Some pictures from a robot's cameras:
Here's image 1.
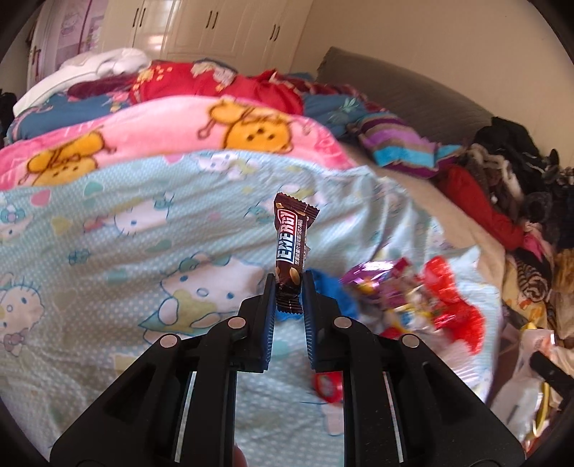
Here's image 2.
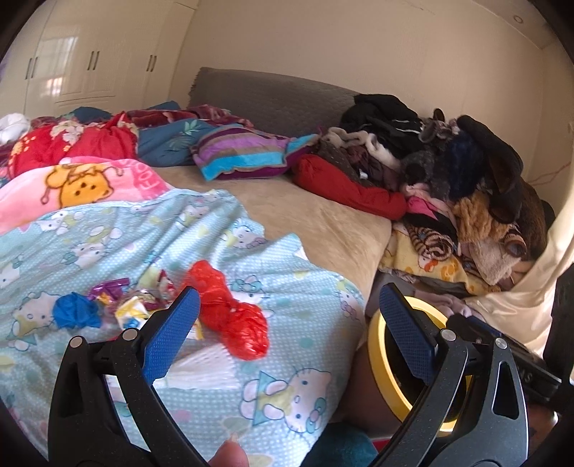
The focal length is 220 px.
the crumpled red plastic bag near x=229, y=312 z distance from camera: 24.2cm.
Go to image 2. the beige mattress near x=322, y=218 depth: 68.4cm.
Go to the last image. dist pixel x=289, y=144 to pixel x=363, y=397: 95.2cm.
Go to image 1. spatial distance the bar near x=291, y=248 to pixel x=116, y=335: 15.5cm.
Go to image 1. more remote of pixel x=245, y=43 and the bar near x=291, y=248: Pixel x=245, y=43.
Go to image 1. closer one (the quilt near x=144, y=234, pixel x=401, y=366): Pixel x=401, y=366.
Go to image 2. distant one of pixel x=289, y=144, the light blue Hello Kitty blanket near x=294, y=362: Pixel x=289, y=144.
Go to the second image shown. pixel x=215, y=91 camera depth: 168.0cm.
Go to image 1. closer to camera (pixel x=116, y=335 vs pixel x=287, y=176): Pixel x=116, y=335.
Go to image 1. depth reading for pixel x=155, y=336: 13.4cm.
